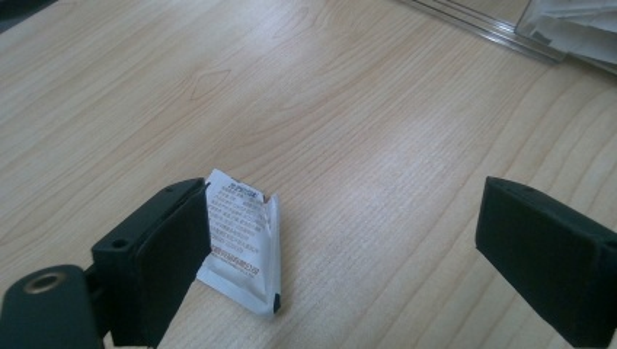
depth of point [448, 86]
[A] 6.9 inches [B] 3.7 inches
A

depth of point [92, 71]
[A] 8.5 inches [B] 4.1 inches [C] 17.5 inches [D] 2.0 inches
A

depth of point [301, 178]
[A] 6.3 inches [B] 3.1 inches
A

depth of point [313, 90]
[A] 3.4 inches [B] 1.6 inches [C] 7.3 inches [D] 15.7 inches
C

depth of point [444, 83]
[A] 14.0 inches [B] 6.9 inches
B

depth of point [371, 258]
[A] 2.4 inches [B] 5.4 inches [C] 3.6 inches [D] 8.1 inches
B

